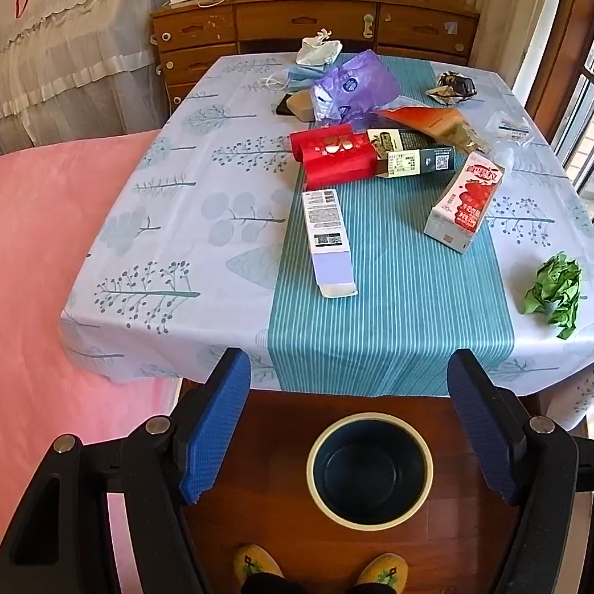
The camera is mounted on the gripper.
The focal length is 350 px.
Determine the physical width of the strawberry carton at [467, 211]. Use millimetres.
49 mm.
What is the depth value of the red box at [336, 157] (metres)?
0.392 m.
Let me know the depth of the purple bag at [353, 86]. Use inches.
18.5 in.
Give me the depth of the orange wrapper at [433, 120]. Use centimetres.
44.5 cm.
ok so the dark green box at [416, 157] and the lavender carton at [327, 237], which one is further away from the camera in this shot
The dark green box.
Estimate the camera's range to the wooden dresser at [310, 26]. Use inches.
38.9 in.
